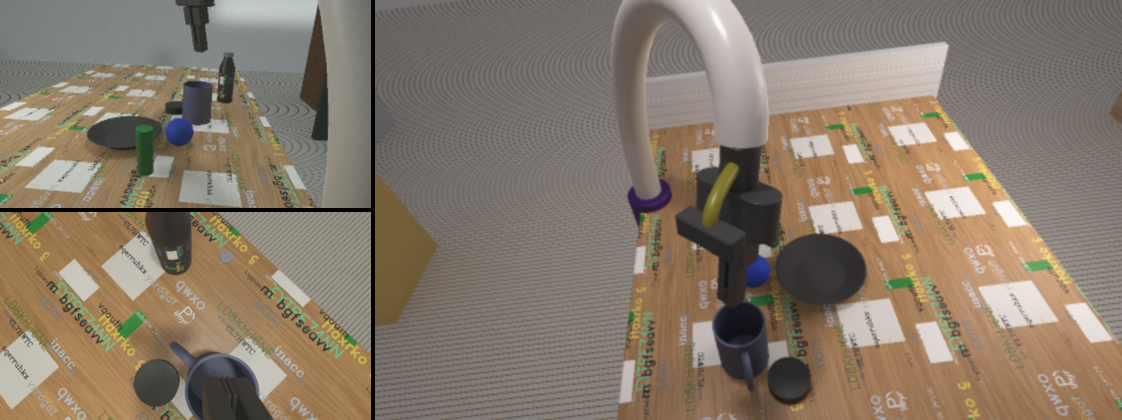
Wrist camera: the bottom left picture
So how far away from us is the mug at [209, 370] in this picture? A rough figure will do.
30 cm
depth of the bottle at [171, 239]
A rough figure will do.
22 cm
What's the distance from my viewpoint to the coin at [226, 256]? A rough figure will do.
32 cm
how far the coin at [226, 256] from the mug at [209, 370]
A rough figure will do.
17 cm
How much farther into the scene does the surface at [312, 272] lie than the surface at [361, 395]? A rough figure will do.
79 cm
